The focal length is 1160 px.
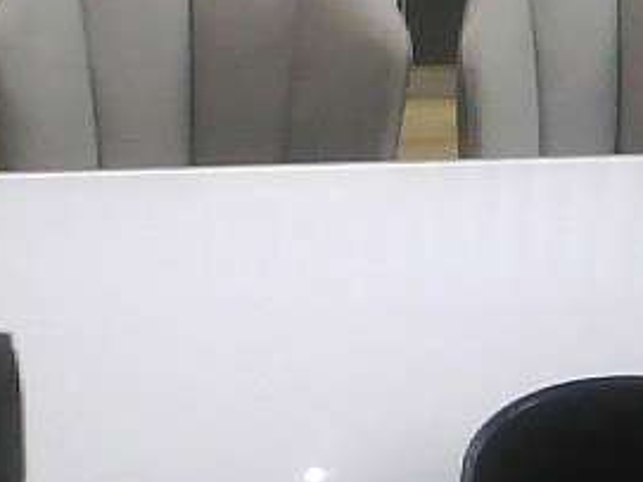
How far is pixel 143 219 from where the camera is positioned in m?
0.859

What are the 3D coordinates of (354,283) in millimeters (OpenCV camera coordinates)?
(22, 28, 773)

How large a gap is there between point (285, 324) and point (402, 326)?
72 mm

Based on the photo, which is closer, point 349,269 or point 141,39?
point 349,269

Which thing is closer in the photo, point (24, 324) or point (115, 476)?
point (115, 476)

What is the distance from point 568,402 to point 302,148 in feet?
3.153

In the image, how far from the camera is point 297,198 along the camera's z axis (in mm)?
905

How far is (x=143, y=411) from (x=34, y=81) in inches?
30.05

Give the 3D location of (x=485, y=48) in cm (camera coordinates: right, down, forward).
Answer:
(19.2, -22.5, 134.5)

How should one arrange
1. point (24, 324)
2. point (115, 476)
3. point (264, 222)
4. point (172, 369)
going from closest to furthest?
point (115, 476) < point (172, 369) < point (24, 324) < point (264, 222)

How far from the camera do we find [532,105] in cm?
142.0

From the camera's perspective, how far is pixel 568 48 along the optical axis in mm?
1438

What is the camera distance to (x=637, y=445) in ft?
1.618

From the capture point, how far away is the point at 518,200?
91.1cm

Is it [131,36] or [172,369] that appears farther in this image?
[131,36]

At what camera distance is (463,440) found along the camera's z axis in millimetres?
608

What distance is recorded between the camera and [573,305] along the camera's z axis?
755 mm

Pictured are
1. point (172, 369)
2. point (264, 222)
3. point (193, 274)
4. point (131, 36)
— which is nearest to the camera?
point (172, 369)

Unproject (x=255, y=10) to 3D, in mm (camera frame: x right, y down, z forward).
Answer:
(-81, -280, 1404)

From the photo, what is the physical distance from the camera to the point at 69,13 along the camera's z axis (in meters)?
1.341

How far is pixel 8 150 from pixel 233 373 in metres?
0.746

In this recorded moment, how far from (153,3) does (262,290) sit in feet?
2.393

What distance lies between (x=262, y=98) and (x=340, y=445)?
2.867 feet
